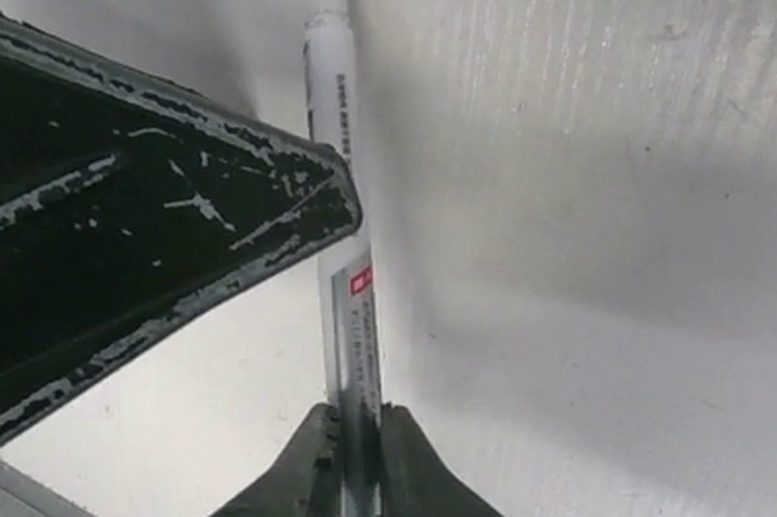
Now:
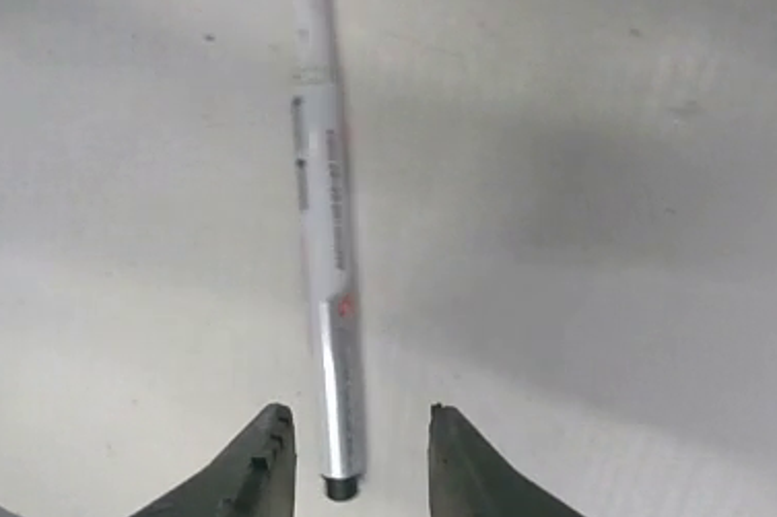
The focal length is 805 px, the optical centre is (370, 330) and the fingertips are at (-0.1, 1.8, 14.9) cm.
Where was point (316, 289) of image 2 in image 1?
[329, 262]
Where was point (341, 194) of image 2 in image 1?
[351, 146]
